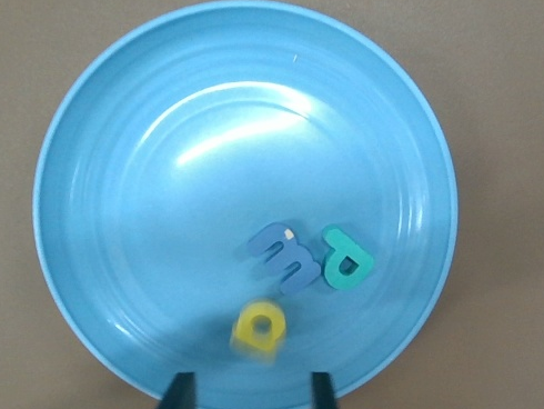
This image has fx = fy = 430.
How far does the spot at [149, 49] sit from the blue plate at [143, 128]? [cm]
3.6 centimetres.
What's the camera depth reading for the blue plate at [143, 128]? [cm]
21.3 centimetres.
depth of the spot at [149, 49]
[cm]
20.1 centimetres.
Any idea how far the spot at [267, 389] is from the spot at [361, 290]? [cm]
7.2 centimetres.
Now find how far the spot at [102, 9] is from the spot at [244, 80]. [cm]
7.5 centimetres.
Any idea how far the spot at [122, 30] is from the spot at [487, 335]? [cm]
25.3 centimetres.
Find the depth of the spot at [122, 30]. [cm]
21.3 centimetres.
